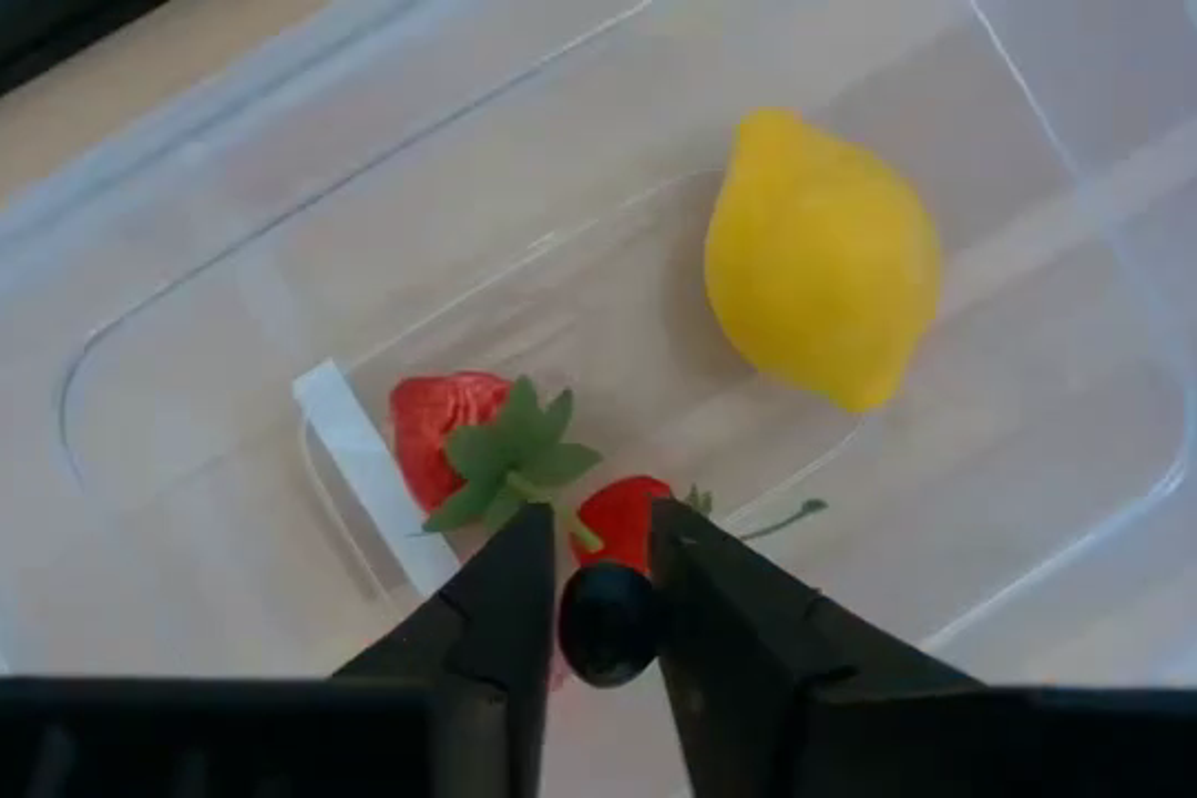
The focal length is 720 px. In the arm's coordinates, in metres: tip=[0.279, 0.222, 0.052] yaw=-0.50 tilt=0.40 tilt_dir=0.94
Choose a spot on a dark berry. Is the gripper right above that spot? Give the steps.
Dark berry: at (608, 626)
Where the gripper would land: (546, 500)
Offset right in the picture ≈ 0.000 m
Offset up in the picture ≈ -0.009 m
Picture right, in the arm's axes = (cos(yaw), sin(yaw)) = (cos(-0.50), sin(-0.50)) = (0.878, -0.479)
Picture up, in the arm's axes = (-sin(yaw), cos(yaw)) = (0.479, 0.878)
Move = offset right · picture right + offset up · picture up = 0.000 · (0.878, -0.479) + (-0.009) · (0.479, 0.878) = (-0.004, -0.008) m
New position = tip + move = (0.279, 0.222) + (-0.004, -0.008) = (0.275, 0.214) m
Length of the move = √((-0.004)² + (-0.008)²) = 0.009 m
Lined up (within 0.02 m)? 0.009 < 0.02, so yes
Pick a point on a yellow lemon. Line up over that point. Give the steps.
Yellow lemon: at (821, 253)
Where the gripper would land: (546, 500)
Offset right in the picture ≈ 0.051 m
Offset up in the picture ≈ 0.050 m
Picture right, in the arm's axes = (cos(yaw), sin(yaw)) = (cos(-0.50), sin(-0.50)) = (0.878, -0.479)
Picture up, in the arm's axes = (-sin(yaw), cos(yaw)) = (0.479, 0.878)
Move = offset right · picture right + offset up · picture up = 0.051 · (0.878, -0.479) + 0.050 · (0.479, 0.878) = (0.069, 0.019) m
New position = tip + move = (0.279, 0.222) + (0.069, 0.019) = (0.348, 0.241) m
Length of the move = √(0.069² + 0.019²) = 0.072 m
Lined up before the move (within 0.02 m)? 0.072 ≥ 0.02, so no
